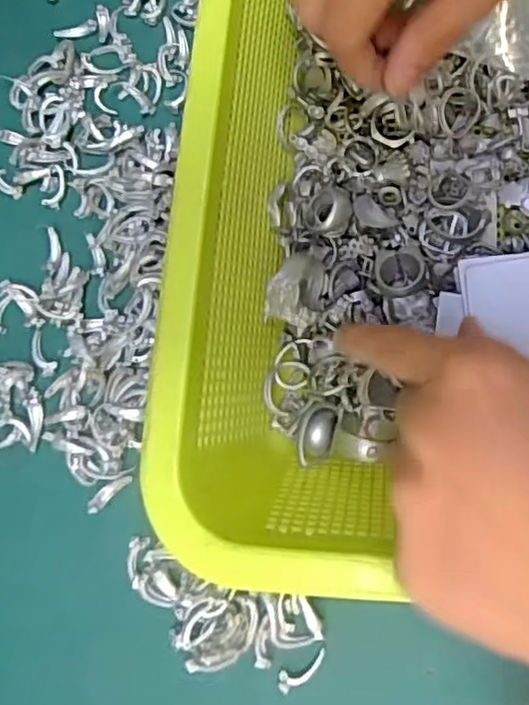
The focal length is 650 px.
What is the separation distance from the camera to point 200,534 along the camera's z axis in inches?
8.85

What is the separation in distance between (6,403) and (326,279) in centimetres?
14.8

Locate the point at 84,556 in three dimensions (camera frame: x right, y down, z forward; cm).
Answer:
(-7.0, 7.7, 32.3)

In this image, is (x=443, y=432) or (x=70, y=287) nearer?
(x=443, y=432)

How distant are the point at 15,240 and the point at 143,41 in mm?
111

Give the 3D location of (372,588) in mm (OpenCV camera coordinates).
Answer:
(35, 66, 215)

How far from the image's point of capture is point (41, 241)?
0.317 m

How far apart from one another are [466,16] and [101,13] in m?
0.205

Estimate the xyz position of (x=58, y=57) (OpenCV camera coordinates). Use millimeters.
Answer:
(-100, -145, 313)

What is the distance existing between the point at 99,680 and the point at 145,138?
0.225m

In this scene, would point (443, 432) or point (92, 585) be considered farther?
point (92, 585)

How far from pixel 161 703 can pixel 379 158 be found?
0.783 ft

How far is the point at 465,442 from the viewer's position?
0.563 feet

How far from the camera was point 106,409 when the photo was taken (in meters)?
0.309

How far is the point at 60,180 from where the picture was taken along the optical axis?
0.317 m

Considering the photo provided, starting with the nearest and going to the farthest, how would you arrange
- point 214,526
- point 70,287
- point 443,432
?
1. point 443,432
2. point 214,526
3. point 70,287

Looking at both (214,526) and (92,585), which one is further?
(92,585)

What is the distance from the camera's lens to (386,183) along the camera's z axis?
27.0cm

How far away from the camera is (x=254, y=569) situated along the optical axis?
0.221 meters

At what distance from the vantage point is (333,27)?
0.190 meters

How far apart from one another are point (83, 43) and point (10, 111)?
47mm

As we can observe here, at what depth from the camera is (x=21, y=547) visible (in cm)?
32.5

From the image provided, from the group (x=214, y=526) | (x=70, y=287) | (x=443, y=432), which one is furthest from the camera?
(x=70, y=287)
